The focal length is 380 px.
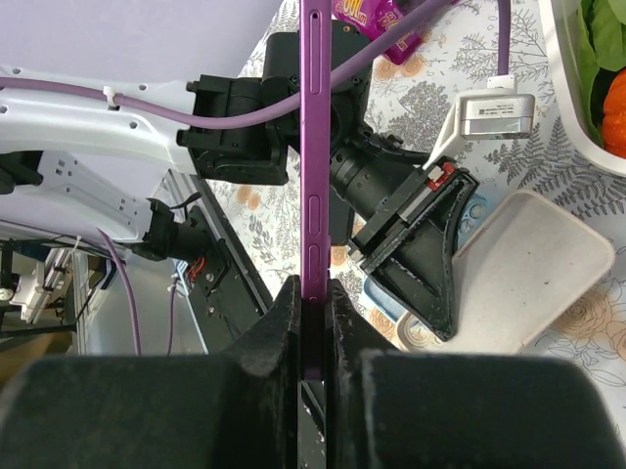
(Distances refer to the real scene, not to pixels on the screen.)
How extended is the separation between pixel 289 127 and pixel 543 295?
0.241m

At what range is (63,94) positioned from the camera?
0.291 metres

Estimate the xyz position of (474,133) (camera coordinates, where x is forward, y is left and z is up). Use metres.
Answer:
(0.241, -0.100, 0.067)

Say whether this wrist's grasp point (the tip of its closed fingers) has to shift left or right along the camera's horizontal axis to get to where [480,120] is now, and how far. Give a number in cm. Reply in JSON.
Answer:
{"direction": "right", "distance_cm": 10.5}

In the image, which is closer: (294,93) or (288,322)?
(288,322)

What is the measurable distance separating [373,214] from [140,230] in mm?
404

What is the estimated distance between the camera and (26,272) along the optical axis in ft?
4.549

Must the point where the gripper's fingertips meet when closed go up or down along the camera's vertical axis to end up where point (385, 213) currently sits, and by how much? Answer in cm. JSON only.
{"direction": "up", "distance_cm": 3.7}

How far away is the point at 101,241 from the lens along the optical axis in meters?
0.916

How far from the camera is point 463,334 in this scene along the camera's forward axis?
0.339 metres

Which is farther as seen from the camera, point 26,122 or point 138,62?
point 138,62

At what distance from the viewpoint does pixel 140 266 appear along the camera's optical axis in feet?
2.829

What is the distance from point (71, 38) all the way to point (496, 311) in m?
0.804

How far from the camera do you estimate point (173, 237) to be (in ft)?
2.047

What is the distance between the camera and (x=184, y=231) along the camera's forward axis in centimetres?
64.4

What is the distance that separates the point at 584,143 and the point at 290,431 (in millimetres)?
261

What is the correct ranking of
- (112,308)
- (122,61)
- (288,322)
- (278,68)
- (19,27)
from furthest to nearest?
(112,308), (122,61), (19,27), (278,68), (288,322)

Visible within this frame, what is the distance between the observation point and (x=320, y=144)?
0.340ft

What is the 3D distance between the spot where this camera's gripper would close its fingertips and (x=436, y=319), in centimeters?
16.8

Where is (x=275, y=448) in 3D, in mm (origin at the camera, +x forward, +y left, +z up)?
(66, 7, -37)

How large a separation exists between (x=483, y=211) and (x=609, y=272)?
0.111 m

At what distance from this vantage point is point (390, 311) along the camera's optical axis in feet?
1.299

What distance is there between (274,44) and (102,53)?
64.5 centimetres

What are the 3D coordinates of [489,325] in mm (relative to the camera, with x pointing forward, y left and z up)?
(328, -149, -75)

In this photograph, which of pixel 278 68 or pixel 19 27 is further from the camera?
pixel 19 27

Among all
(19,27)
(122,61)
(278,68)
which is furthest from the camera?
(122,61)

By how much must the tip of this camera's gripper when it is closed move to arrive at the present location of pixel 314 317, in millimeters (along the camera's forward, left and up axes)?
(-35, -1, -4)
